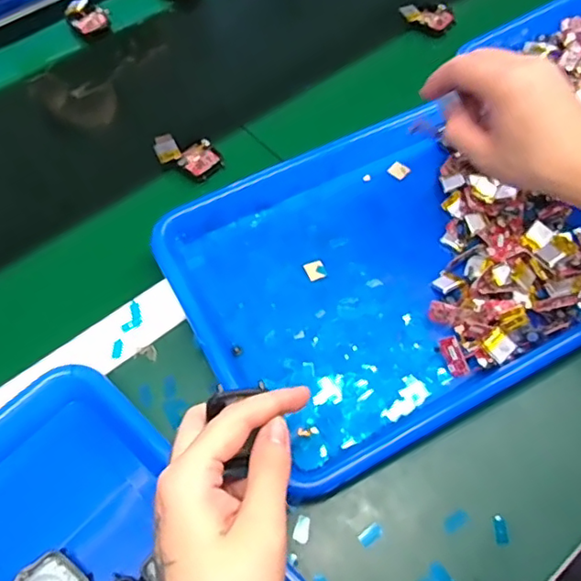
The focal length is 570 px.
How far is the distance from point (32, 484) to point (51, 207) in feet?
1.273

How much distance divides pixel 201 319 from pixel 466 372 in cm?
19.6

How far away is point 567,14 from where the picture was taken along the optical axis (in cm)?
60.5

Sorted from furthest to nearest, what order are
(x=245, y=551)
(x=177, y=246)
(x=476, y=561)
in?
(x=177, y=246) > (x=476, y=561) > (x=245, y=551)

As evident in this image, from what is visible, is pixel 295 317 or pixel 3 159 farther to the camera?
pixel 3 159

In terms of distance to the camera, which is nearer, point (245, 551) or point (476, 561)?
point (245, 551)

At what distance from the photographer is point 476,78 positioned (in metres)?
0.381

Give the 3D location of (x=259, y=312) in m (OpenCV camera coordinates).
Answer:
(-0.024, 0.017, 0.446)

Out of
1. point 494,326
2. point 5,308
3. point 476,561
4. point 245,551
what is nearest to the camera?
point 245,551

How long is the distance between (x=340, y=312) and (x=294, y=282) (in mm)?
45

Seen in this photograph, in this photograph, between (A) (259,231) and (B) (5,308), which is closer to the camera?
(A) (259,231)

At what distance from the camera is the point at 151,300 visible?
1.508 ft

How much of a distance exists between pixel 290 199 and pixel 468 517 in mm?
282

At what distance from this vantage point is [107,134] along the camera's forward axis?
1043 mm

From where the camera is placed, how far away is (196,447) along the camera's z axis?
270mm

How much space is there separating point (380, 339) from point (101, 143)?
76.8cm

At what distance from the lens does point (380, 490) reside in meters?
0.383

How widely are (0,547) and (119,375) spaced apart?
0.131m

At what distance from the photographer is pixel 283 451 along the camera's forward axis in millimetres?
288

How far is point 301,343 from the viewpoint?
43.0 centimetres

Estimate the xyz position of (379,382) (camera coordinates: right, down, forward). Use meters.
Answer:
(0.065, 0.067, 0.414)

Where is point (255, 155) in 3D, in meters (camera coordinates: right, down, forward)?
(-0.032, -0.125, 0.536)

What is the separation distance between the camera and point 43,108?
1075mm
